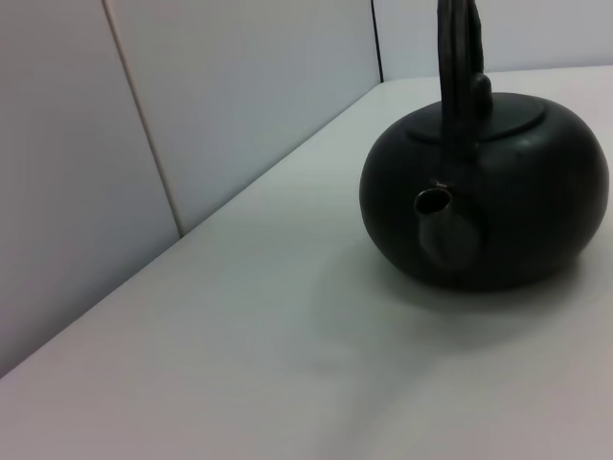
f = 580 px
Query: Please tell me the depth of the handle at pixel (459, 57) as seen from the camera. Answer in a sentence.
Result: Looking through the camera, the handle at pixel (459, 57) is about 0.274 m away.
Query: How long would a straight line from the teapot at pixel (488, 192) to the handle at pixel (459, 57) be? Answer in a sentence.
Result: The segment joining the teapot at pixel (488, 192) and the handle at pixel (459, 57) has a length of 0.064 m.
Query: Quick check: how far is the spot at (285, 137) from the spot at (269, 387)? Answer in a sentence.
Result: From the spot at (285, 137) to the spot at (269, 387) it is 0.335 m.
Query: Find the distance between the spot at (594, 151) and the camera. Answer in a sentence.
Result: The z-distance from the camera to the spot at (594, 151) is 0.296 m.
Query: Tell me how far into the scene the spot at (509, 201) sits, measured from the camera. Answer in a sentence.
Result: The spot at (509, 201) appears at a camera distance of 0.278 m.
